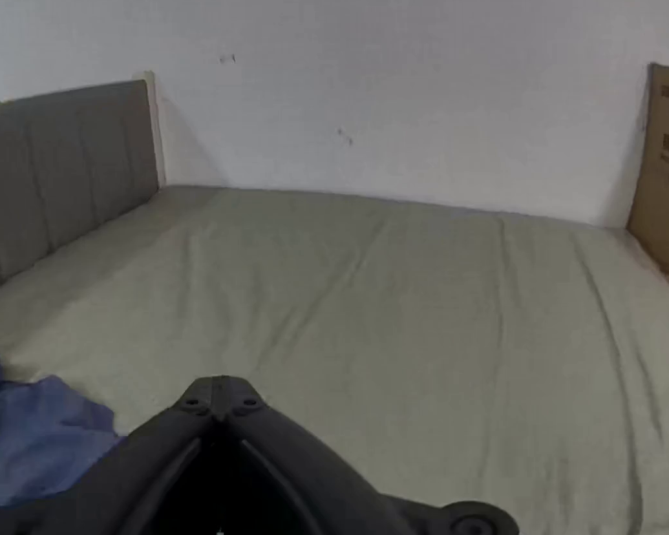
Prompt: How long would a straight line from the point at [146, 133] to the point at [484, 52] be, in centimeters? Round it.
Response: 97

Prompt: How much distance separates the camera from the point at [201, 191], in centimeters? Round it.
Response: 102

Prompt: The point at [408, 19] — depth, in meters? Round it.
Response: 0.79

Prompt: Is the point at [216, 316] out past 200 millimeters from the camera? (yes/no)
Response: Yes.

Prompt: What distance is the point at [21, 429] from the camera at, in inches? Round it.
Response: 11

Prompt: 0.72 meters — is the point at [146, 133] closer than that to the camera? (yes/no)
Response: No.

